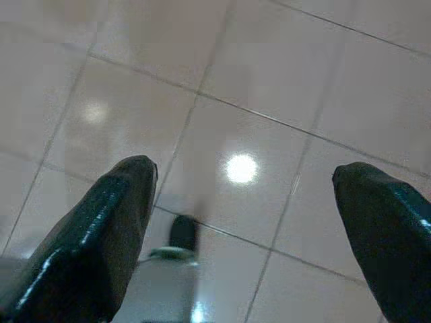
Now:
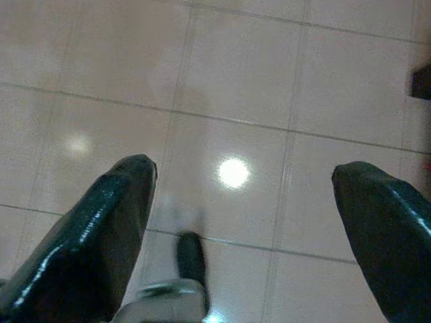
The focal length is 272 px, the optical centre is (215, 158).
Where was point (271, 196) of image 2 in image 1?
[277, 195]
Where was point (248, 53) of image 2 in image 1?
[283, 48]
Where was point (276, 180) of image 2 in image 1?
[286, 180]
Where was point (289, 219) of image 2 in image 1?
[291, 221]
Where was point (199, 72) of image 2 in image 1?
[230, 58]
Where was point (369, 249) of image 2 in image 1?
on the gripper
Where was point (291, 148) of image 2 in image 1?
[307, 151]
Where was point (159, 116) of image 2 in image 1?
[183, 95]
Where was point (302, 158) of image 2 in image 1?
[317, 164]
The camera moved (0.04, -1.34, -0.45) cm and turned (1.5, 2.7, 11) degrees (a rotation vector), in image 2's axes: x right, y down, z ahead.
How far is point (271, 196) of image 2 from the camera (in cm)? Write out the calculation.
Match in image 1: (277, 195)
Lens distortion: small
Without the rotation = (277, 195) rotated by (-1.5, -2.7, -11) degrees = (270, 191)
Disparity in y = 191 − 196 = -5 px, too small to triangulate
Depth by eye ≈ 66.0 cm
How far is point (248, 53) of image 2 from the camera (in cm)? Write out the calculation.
Match in image 1: (283, 48)
Lens distortion: small
Without the rotation = (283, 48) rotated by (-1.5, -2.7, -11) degrees = (248, 48)
Disparity in y = 48 − 53 = -5 px, too small to triangulate
Depth by eye ≈ 70.8 cm
